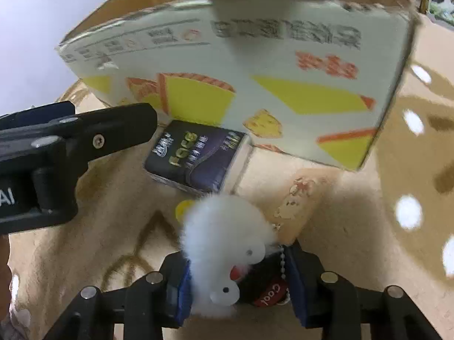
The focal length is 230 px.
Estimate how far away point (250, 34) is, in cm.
7.6
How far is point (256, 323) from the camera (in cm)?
10.8
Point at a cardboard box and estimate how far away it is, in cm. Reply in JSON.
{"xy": [298, 70], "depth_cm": 8.5}
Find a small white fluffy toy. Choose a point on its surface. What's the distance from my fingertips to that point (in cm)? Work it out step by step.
Where the fingertips would meet: pixel (243, 239), depth ≈ 12.9 cm
Small white fluffy toy: pixel (227, 233), depth ≈ 9.7 cm
Ahead = object depth - fingertip depth = 9.7 - 12.9 = -3.2 cm
Right of the fingertips ≈ -0.7 cm
Down from the fingertips ≈ -1.2 cm
Straight-line distance = sqrt(ahead^2 + right^2 + down^2) = sqrt((-3.2)^2 + (-0.7)^2 + (-1.2)^2) = 3.5 cm
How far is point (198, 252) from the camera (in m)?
0.093
